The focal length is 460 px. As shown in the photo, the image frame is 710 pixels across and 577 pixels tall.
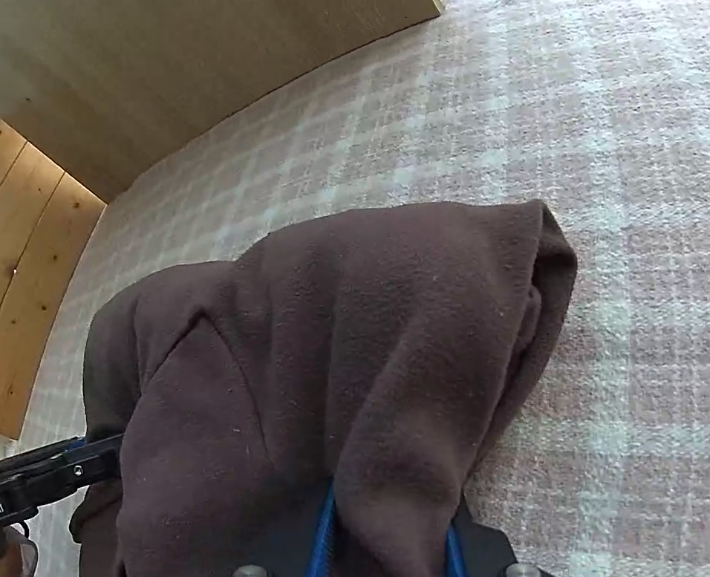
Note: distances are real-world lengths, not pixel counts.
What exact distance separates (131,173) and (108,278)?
0.182 m

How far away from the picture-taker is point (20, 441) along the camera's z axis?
1.667 feet

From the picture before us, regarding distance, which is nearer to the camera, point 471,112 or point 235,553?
point 235,553

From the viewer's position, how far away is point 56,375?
465 millimetres

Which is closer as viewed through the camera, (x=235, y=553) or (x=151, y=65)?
(x=235, y=553)

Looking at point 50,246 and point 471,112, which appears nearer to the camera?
point 471,112

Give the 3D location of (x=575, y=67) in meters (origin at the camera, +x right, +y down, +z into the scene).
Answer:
(0.106, -0.117, 0.194)

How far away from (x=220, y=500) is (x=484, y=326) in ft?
0.284

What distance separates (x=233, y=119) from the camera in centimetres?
43.5

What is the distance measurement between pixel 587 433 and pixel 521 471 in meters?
0.023

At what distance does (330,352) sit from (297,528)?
0.047 meters

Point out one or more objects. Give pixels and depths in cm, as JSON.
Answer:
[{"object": "wooden panel", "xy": [176, 9], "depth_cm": 33.6}]

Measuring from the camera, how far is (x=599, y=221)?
149 millimetres

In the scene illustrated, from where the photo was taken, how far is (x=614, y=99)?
17.1cm

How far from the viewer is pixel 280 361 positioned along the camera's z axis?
127mm

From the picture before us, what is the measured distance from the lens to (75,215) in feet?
2.143

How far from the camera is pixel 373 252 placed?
0.123m

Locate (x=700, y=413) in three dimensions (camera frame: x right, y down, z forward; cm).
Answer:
(9.4, 3.0, 9.6)
